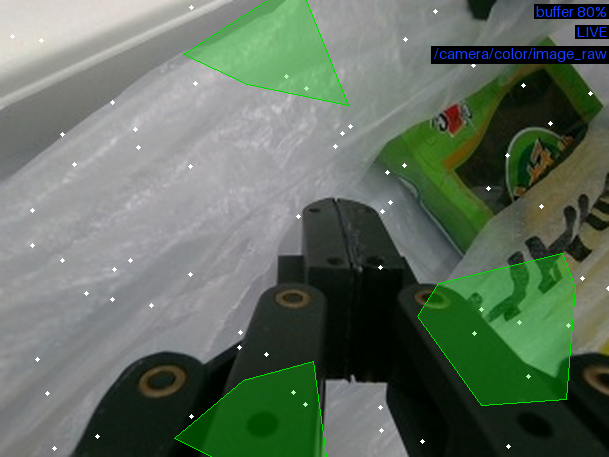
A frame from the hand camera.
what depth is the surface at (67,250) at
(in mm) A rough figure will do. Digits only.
104
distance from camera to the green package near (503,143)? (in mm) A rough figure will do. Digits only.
149
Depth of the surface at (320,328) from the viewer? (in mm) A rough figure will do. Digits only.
66
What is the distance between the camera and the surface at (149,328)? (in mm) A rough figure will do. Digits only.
95
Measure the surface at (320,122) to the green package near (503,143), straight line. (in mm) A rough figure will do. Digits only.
68
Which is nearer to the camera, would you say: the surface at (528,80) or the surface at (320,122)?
surface at (320,122)
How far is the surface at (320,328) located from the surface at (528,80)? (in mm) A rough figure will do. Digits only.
150
